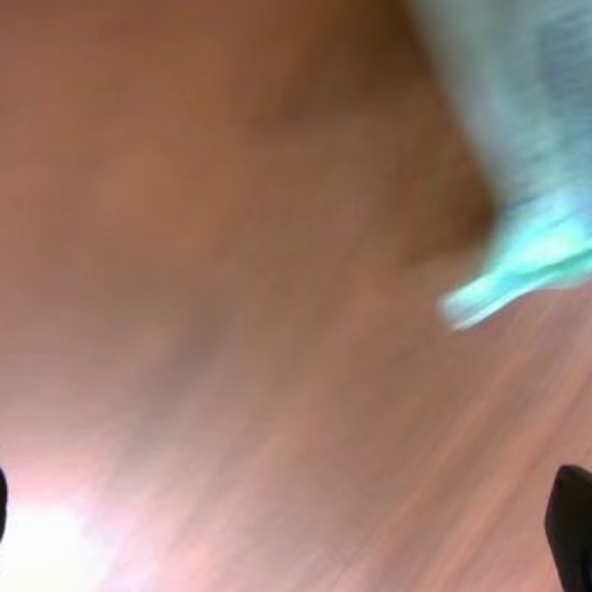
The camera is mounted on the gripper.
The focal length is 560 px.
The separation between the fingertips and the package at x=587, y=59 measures 15.2cm.
